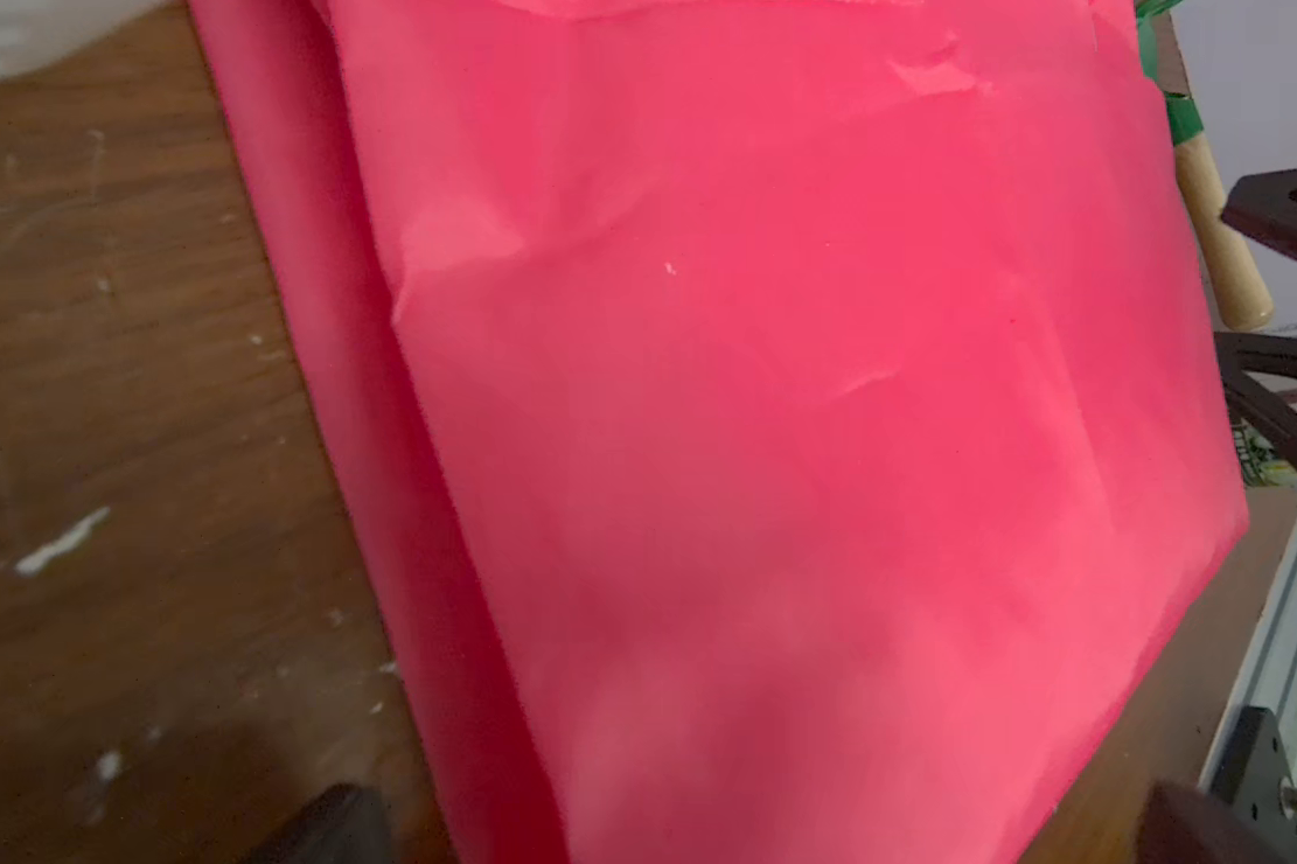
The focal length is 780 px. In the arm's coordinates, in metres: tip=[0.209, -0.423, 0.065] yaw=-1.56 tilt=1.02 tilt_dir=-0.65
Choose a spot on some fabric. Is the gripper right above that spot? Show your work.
Fabric: pixel (727, 235)
Going straight down, the gripper lands at: (644, 756)
Gap right in the image ≈ 0.008 m
Gap up in the image ≈ 0.073 m
Image right, in the arm's axes = (cos(yaw), sin(yaw)) = (cos(-1.56), sin(-1.56)) = (0.011, -1.000)
Image up, in the arm's axes = (-sin(yaw), cos(yaw)) = (1.000, 0.011)
Move = gap right × image right + gap up × image up = 0.008 × (0.011, -1.000) + 0.073 × (1.000, 0.011) = (0.073, -0.007) m
Goal = tip + move = (0.209, -0.423) + (0.073, -0.007) = (0.282, -0.430) m
Distance to move = √(0.073² + (-0.007)²) = 0.073 m
Lined up (within 0.02 m)? 0.073 ≥ 0.02, so no
